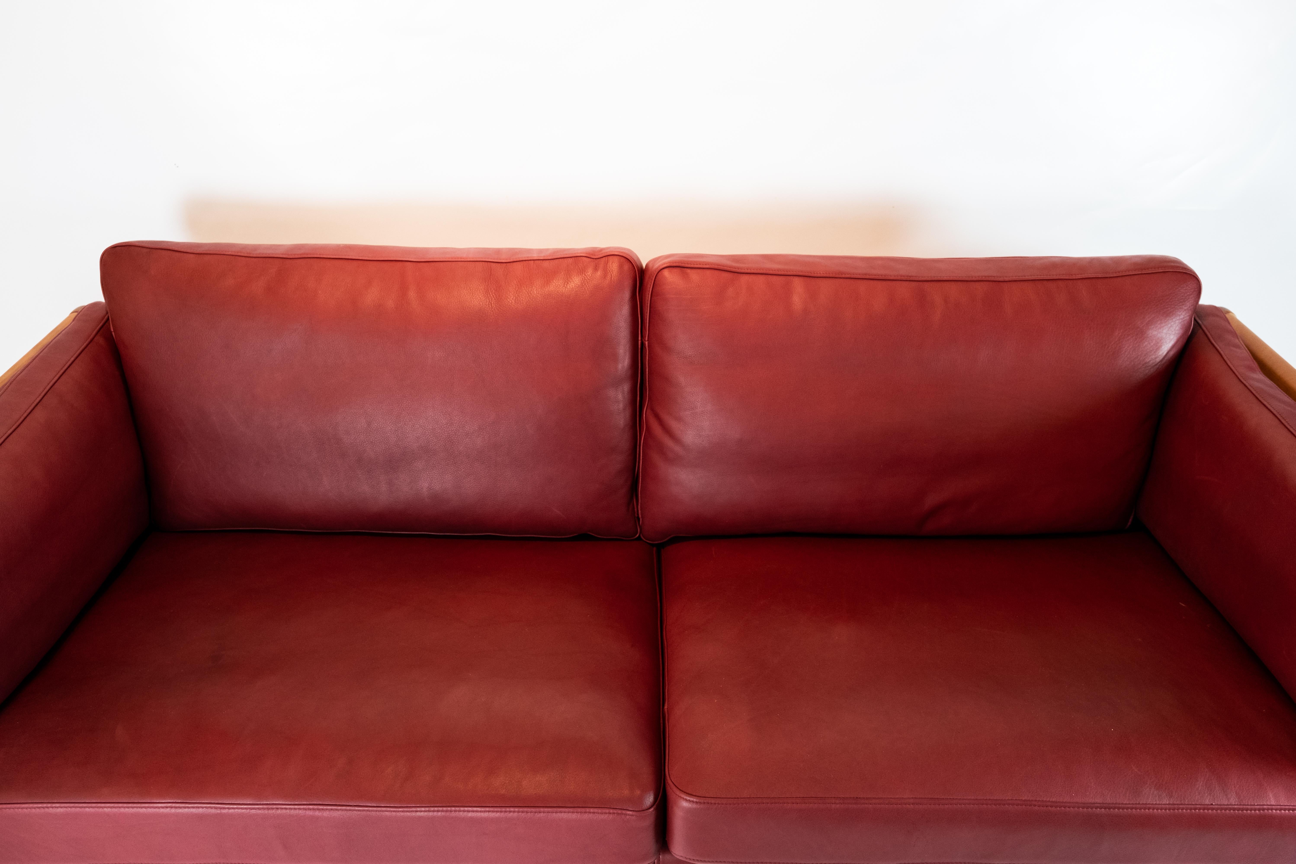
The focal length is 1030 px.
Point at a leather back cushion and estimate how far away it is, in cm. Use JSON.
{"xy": [903, 391], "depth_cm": 129.6}
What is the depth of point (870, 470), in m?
1.33
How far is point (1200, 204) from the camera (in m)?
1.56
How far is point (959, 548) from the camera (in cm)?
135.9
